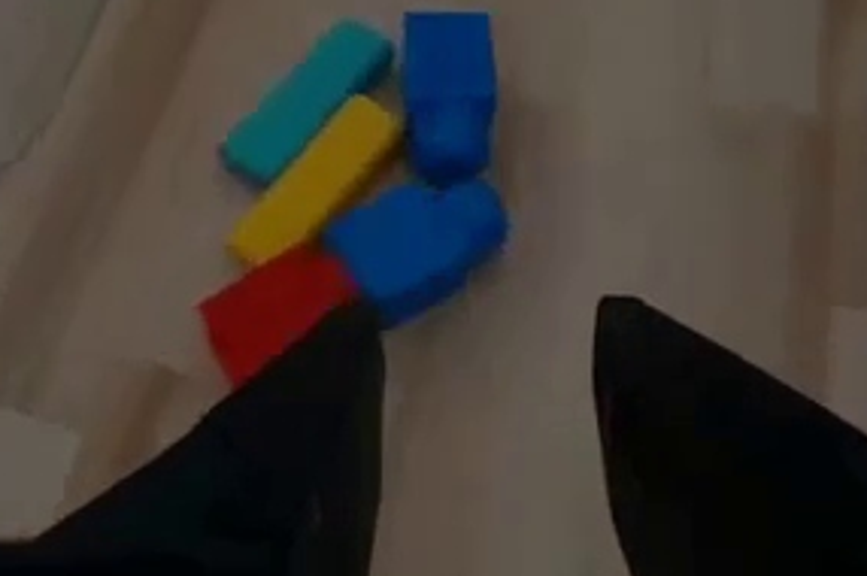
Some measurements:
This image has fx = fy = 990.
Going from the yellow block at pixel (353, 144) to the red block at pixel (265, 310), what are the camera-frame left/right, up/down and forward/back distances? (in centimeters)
2.4 cm to the left / 5.3 cm down / 4.8 cm back
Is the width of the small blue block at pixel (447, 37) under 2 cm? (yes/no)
no
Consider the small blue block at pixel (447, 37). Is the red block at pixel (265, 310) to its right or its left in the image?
left
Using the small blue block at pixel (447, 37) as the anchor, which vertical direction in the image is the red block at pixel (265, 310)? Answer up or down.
down
